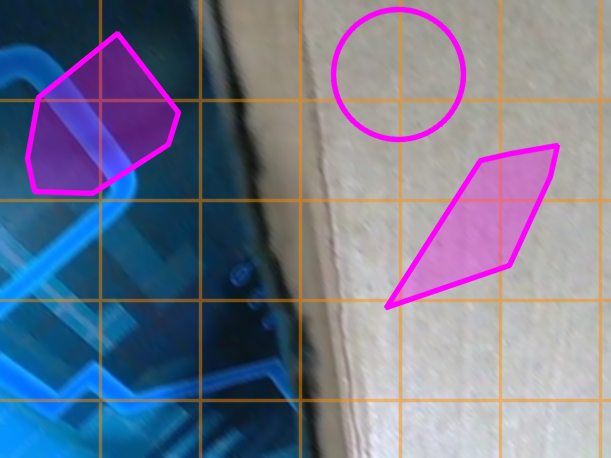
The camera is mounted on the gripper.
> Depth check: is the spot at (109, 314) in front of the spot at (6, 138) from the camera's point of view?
no
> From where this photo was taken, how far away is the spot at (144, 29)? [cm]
42.2
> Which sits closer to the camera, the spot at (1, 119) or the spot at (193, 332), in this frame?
spot at (1, 119)
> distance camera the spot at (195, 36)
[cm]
44.7
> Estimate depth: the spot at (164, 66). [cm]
44.4
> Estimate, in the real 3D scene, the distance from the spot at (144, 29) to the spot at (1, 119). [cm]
9.2
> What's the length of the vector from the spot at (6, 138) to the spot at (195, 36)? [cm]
12.4
